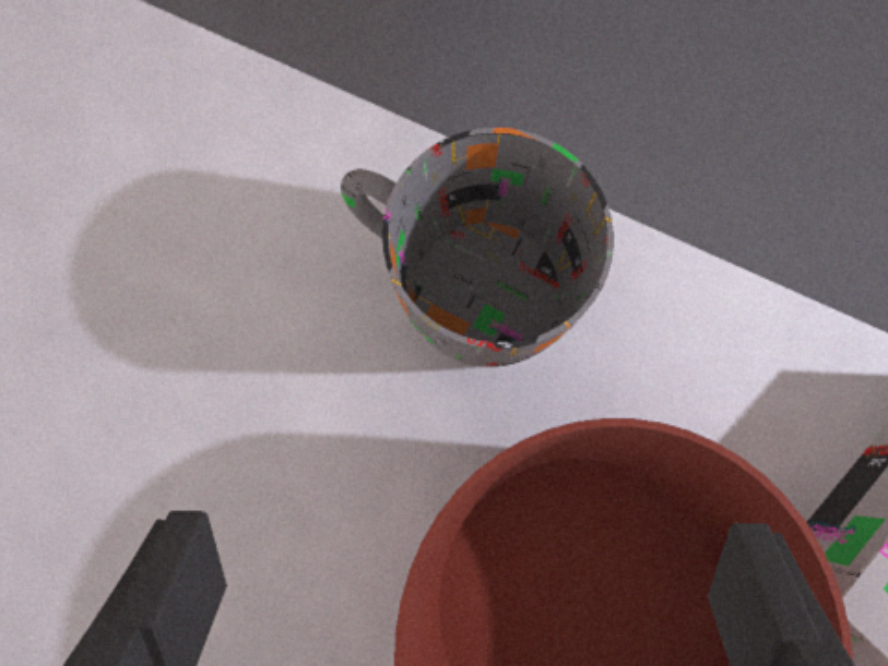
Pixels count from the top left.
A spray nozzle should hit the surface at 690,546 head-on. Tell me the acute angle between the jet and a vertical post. about 0°
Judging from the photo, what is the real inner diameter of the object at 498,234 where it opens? about 3.3 inches
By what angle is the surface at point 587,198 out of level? about 89°
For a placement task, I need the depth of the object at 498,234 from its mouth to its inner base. about 3.3 inches
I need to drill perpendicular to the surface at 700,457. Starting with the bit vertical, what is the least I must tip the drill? about 84°
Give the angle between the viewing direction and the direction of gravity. about 12°
